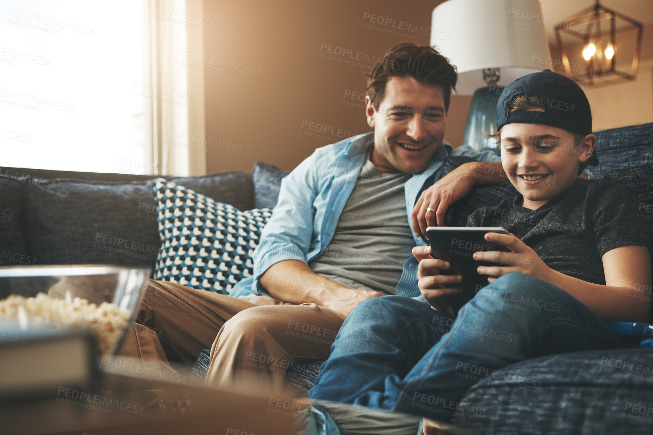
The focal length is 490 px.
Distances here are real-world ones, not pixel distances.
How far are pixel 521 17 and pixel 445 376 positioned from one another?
175 cm

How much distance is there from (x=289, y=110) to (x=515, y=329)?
6.75ft

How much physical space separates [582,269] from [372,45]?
7.33 ft

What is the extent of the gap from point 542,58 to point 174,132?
1629mm

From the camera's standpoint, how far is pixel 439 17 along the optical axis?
2111 millimetres

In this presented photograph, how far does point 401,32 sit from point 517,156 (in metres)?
2.19

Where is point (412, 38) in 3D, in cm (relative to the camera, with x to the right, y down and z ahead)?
(55, -114, 309)

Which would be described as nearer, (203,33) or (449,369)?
(449,369)

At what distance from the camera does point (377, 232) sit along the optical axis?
1.38 metres

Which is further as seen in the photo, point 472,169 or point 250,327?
point 472,169

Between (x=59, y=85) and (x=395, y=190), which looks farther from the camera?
(x=59, y=85)

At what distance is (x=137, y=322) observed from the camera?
112 cm

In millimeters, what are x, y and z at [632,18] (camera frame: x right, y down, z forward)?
(3098, -2018, 4930)

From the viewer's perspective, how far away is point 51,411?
1.63ft

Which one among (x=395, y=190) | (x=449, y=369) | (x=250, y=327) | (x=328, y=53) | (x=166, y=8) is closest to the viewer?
(x=449, y=369)

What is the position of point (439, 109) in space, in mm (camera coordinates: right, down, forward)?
(341, -326, 1466)

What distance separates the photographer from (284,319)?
1.02 metres

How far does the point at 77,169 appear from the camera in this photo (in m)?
2.09

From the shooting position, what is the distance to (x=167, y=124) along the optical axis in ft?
7.36

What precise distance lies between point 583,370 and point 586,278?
1.21 ft

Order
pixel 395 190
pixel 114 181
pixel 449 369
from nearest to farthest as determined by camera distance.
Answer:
pixel 449 369
pixel 395 190
pixel 114 181

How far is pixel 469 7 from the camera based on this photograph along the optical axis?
6.47ft

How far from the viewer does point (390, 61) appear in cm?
150
